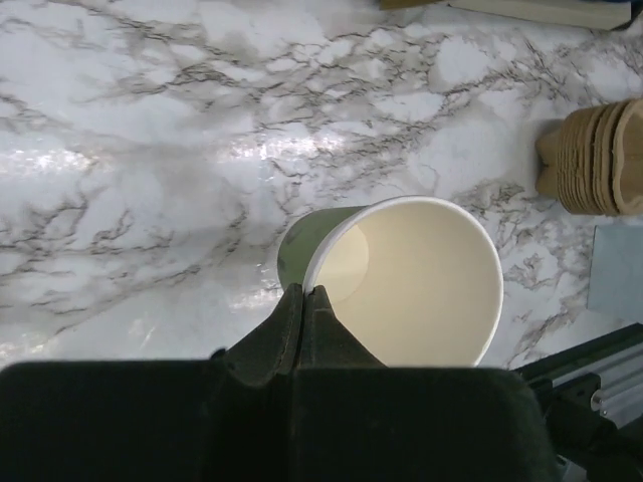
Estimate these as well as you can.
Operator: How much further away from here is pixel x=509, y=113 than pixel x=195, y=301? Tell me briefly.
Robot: Close to 121 mm.
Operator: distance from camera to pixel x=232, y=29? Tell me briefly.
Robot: Roughly 277 mm from the viewpoint.
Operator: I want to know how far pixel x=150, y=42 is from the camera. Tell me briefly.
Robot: Looks like 255 mm.
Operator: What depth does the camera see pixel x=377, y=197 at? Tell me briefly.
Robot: Maybe 346 mm.
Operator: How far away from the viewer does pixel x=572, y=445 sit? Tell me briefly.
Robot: The camera is 431 mm from pixel x=572, y=445.
